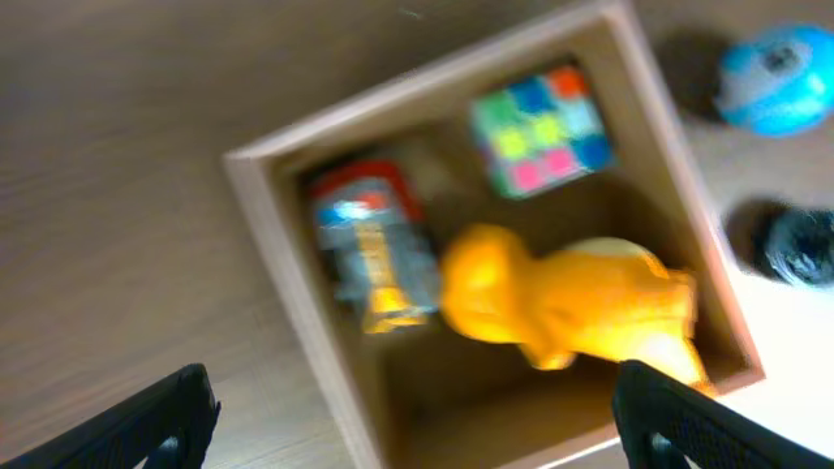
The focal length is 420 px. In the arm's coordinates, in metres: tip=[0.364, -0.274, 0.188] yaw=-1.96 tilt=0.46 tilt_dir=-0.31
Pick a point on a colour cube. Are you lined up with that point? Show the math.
Colour cube: pixel (541, 130)
Going straight down, the gripper lands at: (426, 299)
Error right in the picture ≈ 0.061 m
Error up in the picture ≈ 0.091 m
Picture right, in the arm's axes = (cos(yaw), sin(yaw)) = (cos(-1.96), sin(-1.96)) = (-0.379, -0.925)
Picture up, in the arm's axes = (-sin(yaw), cos(yaw)) = (0.925, -0.379)
Move = error right * picture right + error up * picture up = 0.061 * (-0.379, -0.925) + 0.091 * (0.925, -0.379) = (0.061, -0.091) m
Goal = tip + move = (0.364, -0.274) + (0.061, -0.091) = (0.425, -0.365) m
Length of the move = sqrt(0.061^2 + (-0.091)^2) = 0.110 m
Lined up (within 0.02 m)? 0.110 >= 0.02, so no
